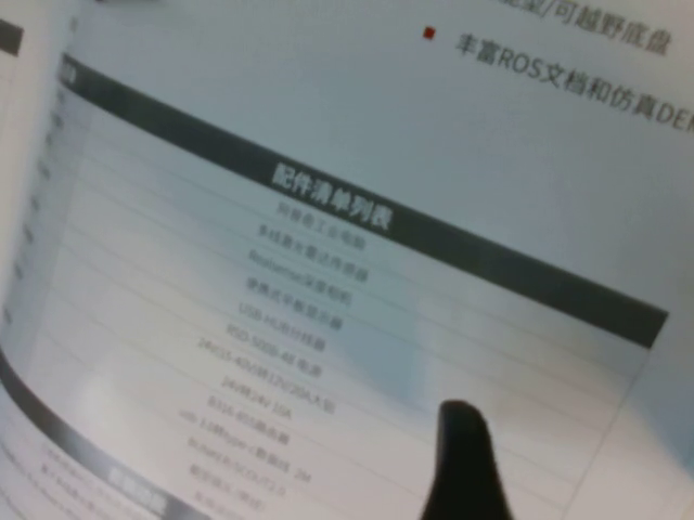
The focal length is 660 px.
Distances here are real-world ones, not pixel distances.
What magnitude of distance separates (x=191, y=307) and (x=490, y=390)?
6.9cm

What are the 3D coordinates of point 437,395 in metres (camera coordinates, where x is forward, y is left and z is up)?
(0.134, -0.019, -0.025)

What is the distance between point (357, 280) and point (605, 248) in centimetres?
4.8

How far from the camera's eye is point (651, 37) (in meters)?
0.117

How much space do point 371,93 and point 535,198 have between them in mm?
39

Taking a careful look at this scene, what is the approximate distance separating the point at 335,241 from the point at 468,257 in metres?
0.028

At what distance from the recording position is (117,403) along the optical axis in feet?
0.527

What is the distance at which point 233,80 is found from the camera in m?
0.143

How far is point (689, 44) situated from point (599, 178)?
1.06 inches

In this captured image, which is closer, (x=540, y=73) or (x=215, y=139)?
(x=540, y=73)

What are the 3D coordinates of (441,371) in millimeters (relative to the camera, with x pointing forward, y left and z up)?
(133, -20, -20)

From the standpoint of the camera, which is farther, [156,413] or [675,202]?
[156,413]

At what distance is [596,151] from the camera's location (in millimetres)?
121

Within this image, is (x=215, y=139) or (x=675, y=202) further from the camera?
(x=215, y=139)

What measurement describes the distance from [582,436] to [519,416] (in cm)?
1.2

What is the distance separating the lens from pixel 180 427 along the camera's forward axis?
0.505 feet

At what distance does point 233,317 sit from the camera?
0.147 m

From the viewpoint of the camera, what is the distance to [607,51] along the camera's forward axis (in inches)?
4.70

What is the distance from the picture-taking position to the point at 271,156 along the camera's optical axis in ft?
0.461

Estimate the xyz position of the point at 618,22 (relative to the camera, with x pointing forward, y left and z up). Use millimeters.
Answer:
(119, -49, 45)

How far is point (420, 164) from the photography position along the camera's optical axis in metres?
0.130
